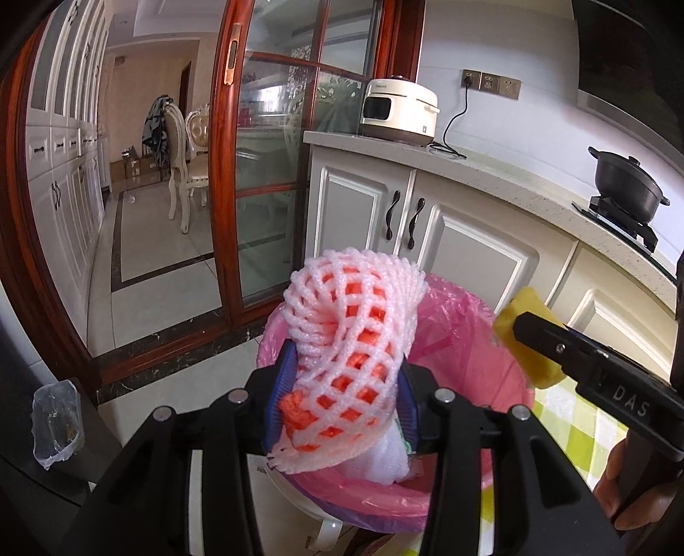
Input: Depth to the point at (330, 190), please.
Output: About 76.2 cm
Input: If you stretched a string from the point at (119, 237) straight to the point at (330, 190), how long would it be?
Output: About 208.0 cm
Input: How far does the camera sit from the point at (457, 69)?
Output: About 76.0 cm
Input: what is distance of the point at (517, 199) to the camera
Output: About 37.7 cm
Input: Please report the distance between the lens and the point at (119, 237).
Output: About 165.2 cm
Input: The point at (537, 195) — depth?
Output: About 34.6 cm
